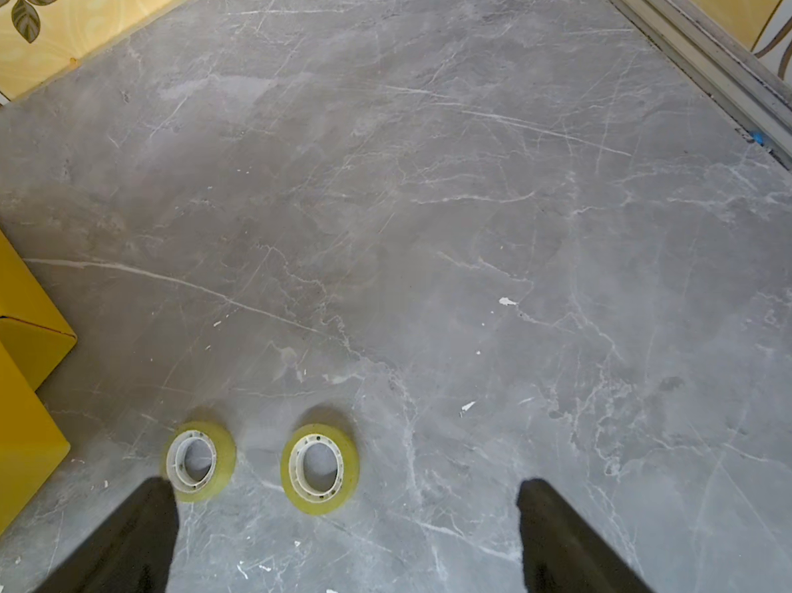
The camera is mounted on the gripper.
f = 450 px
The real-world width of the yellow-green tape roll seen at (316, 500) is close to 4.8 cm.
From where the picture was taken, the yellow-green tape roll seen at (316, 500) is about 26.8 cm away.
